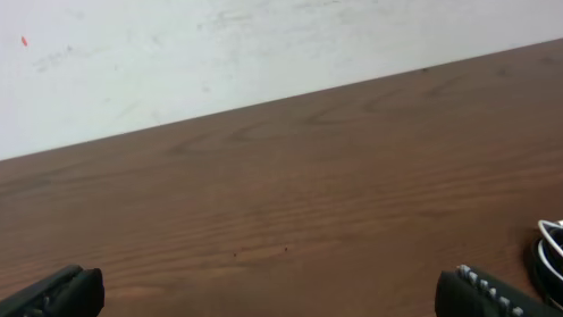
Q1. Point (435, 21) is how far from the camera?
A: 0.622 m
B: 0.076 m
C: 0.153 m
D: 0.308 m
A1. A

Q2. Estimate the distance from the camera to point (437, 76).
A: 0.620 m
B: 0.356 m
A2. A

Q3. Estimate the distance that separates point (435, 21) and point (437, 76).
A: 0.064 m
B: 0.094 m
A3. B

Q4. farther from camera: point (327, 65) or point (307, 201)?
A: point (327, 65)
B: point (307, 201)
A4. A

Q5. How much distance separates the camera from point (310, 36)?
A: 0.341 m
B: 0.588 m
C: 0.198 m
A5. B

Q6. How far away does point (435, 166) sit from the point where this was shot?
A: 0.660 m
B: 0.411 m
A6. B

Q7. Report the point-to-point distance between point (327, 65) and point (409, 288).
A: 0.419 m
B: 0.679 m
A7. A

Q8. Along the viewing direction, how far away is point (409, 288)?
A: 0.284 m
B: 0.033 m
C: 0.139 m
D: 0.068 m
A8. A

